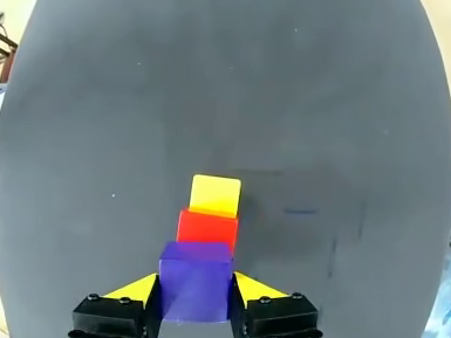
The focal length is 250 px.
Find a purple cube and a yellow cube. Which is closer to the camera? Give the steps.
Purple cube: pixel (195, 270), depth ≈ 9.1 cm
Yellow cube: pixel (216, 194), depth ≈ 15.5 cm
Comparison: 9.1 < 15.5
Closer to the camera: purple cube
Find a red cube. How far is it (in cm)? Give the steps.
Position in the image: (198, 227)
Opposite edges: (179, 225), (235, 235)
Size in the image = sqrt((235 - 179)^2 + (235 - 225)^2) = 57 px
Real size ≈ 3.1 cm
Distance from the camera = focal length * real size / size in the image = 250 * 3.1 / 57 = 13.6 cm
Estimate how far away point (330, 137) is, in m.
0.230
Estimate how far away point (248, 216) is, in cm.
24.0
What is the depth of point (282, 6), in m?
0.232
